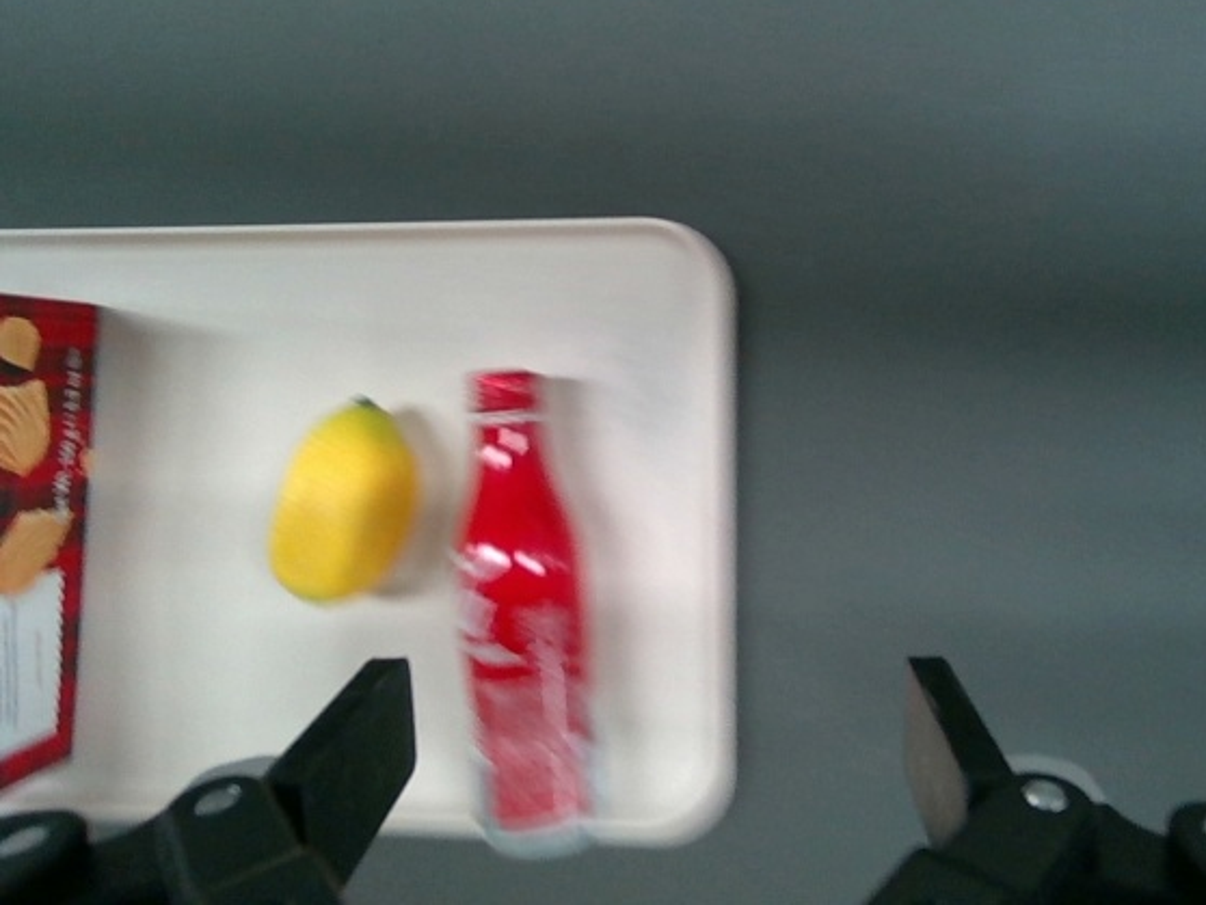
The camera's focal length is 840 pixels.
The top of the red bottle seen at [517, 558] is 0.051 metres above the table.
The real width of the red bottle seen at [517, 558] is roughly 0.048 metres.
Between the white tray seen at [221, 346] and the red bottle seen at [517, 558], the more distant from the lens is the white tray.
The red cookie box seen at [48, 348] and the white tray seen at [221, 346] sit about 0.067 metres from each other.
